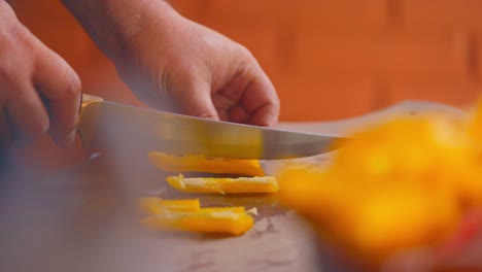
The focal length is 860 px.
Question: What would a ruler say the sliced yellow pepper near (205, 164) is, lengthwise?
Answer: 8.5 cm

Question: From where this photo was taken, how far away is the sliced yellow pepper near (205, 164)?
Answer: 64.9 cm

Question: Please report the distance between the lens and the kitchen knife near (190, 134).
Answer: 62.7 cm

